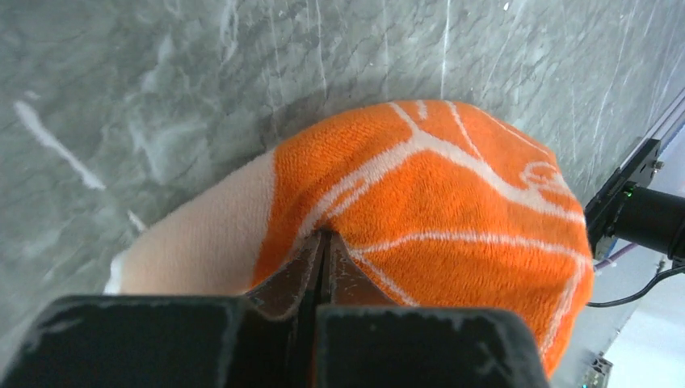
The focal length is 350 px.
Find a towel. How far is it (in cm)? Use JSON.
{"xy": [414, 175], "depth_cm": 13.5}
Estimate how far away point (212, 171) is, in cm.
12.8
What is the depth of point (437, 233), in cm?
13.2
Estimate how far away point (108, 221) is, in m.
0.11
